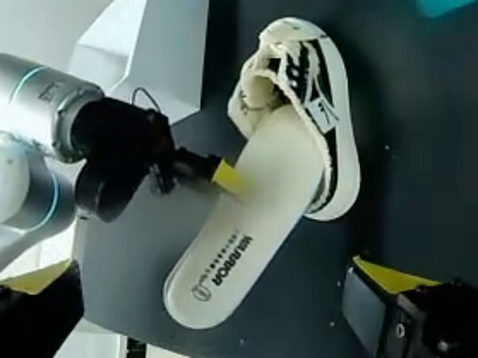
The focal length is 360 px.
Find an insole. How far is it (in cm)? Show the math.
Position in the image: (280, 165)
Endpoints: (217, 204), (282, 242)
Apparent span = √((282 - 217)² + (242 - 204)²) = 75 px
Actual span ≈ 6.9 cm
Distance = focal length · actual span / apparent span = 360 · 6.9 / 75 = 33.1 cm
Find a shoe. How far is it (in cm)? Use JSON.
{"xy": [295, 67], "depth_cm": 35.7}
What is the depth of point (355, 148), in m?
0.35
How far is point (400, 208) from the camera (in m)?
0.30
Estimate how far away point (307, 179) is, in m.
0.32
